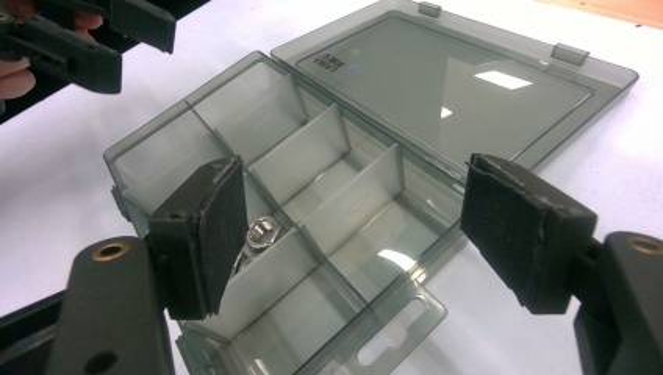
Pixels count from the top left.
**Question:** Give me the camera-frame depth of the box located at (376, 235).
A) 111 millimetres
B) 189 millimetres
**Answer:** B) 189 millimetres

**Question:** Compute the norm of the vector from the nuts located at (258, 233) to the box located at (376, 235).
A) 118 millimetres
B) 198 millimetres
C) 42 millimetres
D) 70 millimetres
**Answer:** D) 70 millimetres

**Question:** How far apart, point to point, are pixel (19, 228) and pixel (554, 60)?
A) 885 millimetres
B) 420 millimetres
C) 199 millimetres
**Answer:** B) 420 millimetres

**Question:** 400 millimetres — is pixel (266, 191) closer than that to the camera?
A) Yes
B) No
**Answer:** A) Yes

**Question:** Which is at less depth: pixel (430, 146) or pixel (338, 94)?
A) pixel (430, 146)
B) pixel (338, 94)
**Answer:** A) pixel (430, 146)

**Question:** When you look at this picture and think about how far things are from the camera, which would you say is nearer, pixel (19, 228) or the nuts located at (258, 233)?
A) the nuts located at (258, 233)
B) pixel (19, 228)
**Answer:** A) the nuts located at (258, 233)

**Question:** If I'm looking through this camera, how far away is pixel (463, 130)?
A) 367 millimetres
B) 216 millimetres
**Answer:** B) 216 millimetres

